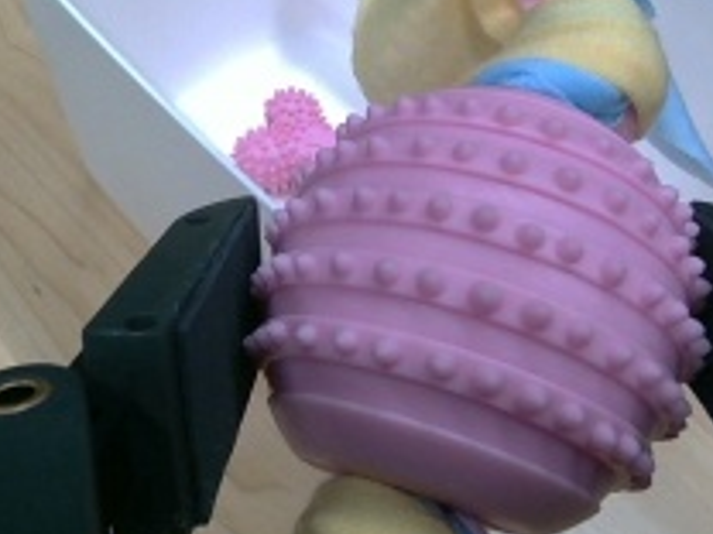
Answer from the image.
**Question:** How far is point (238, 347) from where the picture was taken?
**Answer:** 91 millimetres

**Question:** Tell me which of point (625, 176) and point (29, 200) sits nearer to the lens.
**Answer:** Point (625, 176)

**Question:** Point to a small pink spiky toy, then give the depth in millimeters.
**Answer:** (282, 138), 348 millimetres

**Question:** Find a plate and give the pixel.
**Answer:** There isn't a plate in this view.

**Question:** Is there a pink studded ball toy in this image? (yes/no)
**Answer:** Yes

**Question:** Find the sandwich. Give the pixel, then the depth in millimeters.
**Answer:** I don't see a sandwich.

